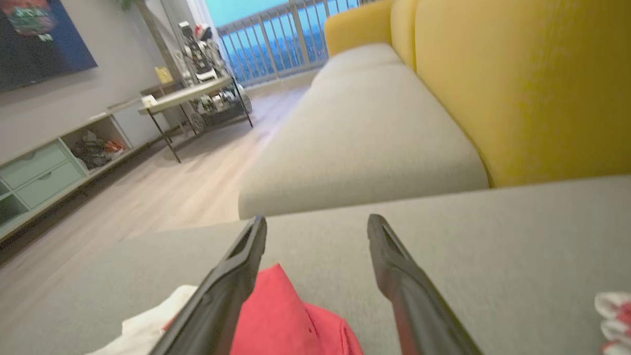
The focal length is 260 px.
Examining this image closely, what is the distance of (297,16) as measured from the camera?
349.8cm

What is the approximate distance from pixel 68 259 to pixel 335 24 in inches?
106.17

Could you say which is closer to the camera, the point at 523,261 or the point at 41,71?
the point at 523,261

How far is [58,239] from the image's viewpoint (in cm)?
145.4

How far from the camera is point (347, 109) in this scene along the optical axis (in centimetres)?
84.1

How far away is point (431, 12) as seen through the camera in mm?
1015

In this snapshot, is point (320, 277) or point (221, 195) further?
point (221, 195)

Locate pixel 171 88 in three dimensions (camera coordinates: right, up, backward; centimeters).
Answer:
(-157.7, 97.2, -286.1)

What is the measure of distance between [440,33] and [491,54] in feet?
1.459

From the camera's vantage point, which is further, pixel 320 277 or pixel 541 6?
pixel 541 6

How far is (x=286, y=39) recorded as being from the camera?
364.8cm

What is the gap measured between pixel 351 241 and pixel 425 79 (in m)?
1.055

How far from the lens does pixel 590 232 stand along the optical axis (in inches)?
9.46

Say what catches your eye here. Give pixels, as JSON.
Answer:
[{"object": "garment", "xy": [285, 320]}]

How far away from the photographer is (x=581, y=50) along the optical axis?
341mm

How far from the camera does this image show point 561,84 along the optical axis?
14.54 inches

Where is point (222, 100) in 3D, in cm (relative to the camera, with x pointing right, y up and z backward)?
(-105.5, 86.8, -297.5)

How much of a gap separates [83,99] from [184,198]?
1.748 m
